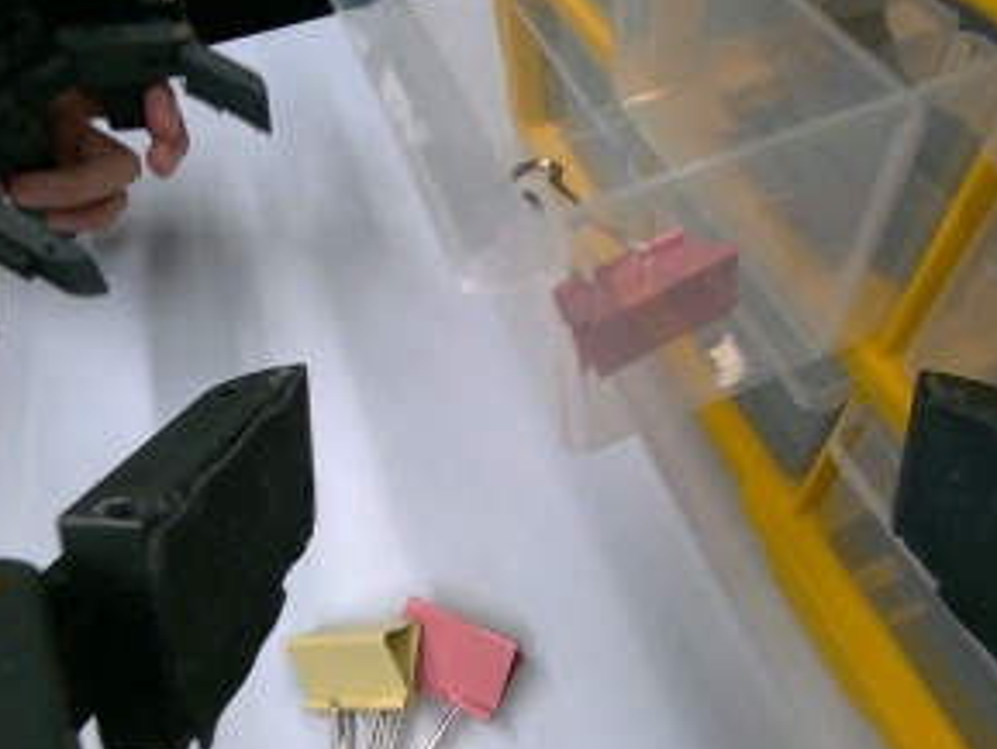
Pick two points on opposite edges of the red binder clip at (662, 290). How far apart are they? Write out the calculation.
Real size ≈ 3.3 cm
Opposite edges: (570, 334), (736, 257)
Size in the image = √((736 - 570)² + (334 - 257)²) = 183 px
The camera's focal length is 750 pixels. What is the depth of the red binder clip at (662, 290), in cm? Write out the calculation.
Depth = focal length × real size / size in the image = 750 × 3.3 / 183 = 13.5 cm
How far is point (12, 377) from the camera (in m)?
0.35
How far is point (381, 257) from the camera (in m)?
0.38
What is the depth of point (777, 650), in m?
0.26
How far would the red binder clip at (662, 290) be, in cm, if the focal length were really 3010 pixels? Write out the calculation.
Depth = focal length × real size / size in the image = 3010 × 3.3 / 183 = 54.3 cm
